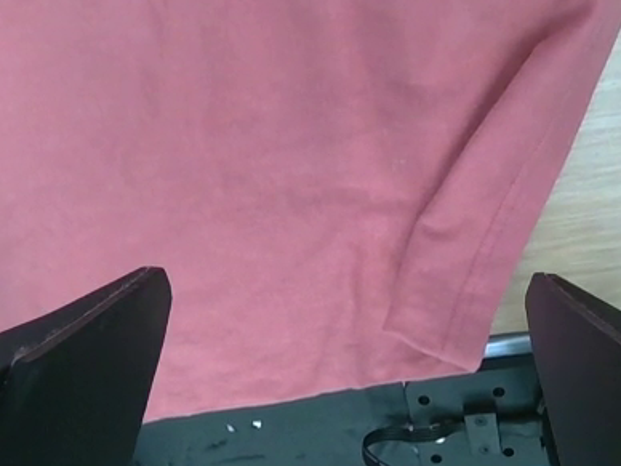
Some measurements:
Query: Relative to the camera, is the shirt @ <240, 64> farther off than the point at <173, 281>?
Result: Nope
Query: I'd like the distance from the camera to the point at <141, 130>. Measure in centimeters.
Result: 31.8
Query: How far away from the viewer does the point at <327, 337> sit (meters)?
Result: 0.346
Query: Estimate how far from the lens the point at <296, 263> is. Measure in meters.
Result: 0.332
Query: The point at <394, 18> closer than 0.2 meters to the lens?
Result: Nope
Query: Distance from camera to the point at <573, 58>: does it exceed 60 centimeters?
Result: Nope
